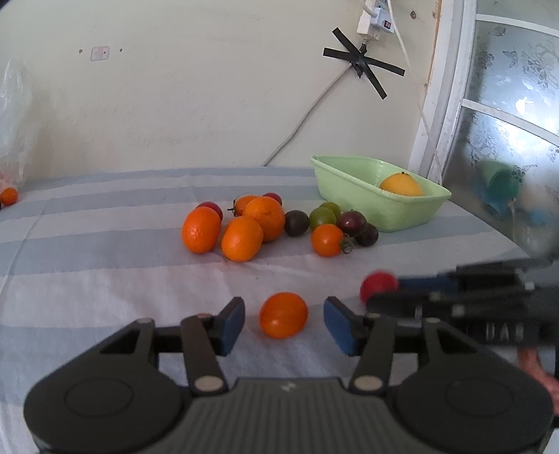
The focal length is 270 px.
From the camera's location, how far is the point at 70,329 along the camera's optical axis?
0.13 m

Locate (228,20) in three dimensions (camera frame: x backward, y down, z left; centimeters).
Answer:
(-35.6, -35.5, 8.9)

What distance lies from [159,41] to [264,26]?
0.18 m

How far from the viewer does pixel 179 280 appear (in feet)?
0.62

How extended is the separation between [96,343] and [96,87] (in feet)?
1.35

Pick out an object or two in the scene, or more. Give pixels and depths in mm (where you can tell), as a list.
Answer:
- cable [305,116]
- orange tomato [284,314]: 148 mm

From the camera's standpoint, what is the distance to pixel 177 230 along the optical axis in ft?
0.82

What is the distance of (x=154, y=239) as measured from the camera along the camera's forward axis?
229 mm

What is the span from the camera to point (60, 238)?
0.20 m

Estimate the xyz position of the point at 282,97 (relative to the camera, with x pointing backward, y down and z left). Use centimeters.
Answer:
(-47.0, -24.6, -0.4)

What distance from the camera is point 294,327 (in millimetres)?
149

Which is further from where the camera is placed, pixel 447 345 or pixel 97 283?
pixel 97 283

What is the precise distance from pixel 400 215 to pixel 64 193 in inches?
17.82

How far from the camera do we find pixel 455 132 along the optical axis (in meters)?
0.57

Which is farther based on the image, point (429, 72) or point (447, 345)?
point (429, 72)

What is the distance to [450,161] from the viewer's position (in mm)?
602

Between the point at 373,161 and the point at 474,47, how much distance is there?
1.620ft

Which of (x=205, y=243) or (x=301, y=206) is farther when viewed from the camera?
(x=301, y=206)
